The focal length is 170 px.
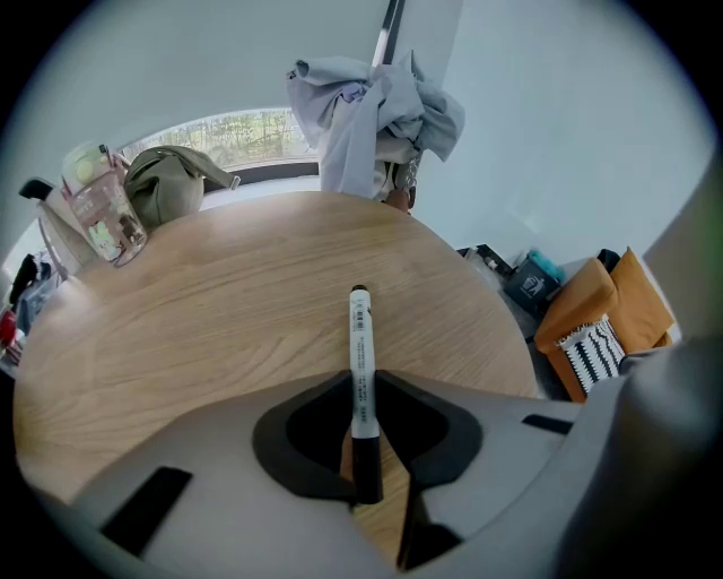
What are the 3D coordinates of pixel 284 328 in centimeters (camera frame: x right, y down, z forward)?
(-6.1, 3.2, 12.5)

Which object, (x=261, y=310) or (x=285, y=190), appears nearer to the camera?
(x=261, y=310)

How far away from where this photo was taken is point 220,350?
0.103 m

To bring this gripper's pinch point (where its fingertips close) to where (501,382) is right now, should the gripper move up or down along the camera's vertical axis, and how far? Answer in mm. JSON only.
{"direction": "down", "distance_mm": 33}

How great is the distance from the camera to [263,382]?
0.318 feet

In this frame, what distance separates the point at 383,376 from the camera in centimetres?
9.5

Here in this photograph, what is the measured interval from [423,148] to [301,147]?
476 millimetres

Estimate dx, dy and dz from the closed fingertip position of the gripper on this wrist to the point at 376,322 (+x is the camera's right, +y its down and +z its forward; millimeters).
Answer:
(4, -24, 31)

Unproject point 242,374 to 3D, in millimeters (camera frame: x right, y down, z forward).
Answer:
(-83, 61, 97)

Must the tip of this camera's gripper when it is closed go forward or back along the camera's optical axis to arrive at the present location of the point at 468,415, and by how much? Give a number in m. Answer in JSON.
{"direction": "back", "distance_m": 0.060}

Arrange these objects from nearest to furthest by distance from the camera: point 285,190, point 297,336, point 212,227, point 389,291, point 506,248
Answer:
1. point 297,336
2. point 389,291
3. point 212,227
4. point 285,190
5. point 506,248

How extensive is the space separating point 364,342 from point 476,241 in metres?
1.210

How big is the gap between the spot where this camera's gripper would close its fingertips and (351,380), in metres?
0.018

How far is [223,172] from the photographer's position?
11.72 inches

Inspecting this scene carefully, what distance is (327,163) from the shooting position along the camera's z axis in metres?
0.279

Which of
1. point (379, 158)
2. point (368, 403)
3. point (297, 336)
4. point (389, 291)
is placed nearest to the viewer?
point (368, 403)

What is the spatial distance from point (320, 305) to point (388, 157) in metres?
0.348

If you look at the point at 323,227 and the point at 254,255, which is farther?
the point at 323,227

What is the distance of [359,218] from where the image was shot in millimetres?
249

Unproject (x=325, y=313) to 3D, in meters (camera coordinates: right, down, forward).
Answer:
(-0.030, 0.022, 0.139)

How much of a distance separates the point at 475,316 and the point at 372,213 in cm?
21.4

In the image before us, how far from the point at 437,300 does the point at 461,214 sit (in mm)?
741

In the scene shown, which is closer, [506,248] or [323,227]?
[323,227]

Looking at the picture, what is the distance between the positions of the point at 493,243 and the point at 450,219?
2.166 ft

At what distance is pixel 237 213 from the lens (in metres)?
0.221

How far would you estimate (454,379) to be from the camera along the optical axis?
117 millimetres

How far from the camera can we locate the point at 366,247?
20.5cm
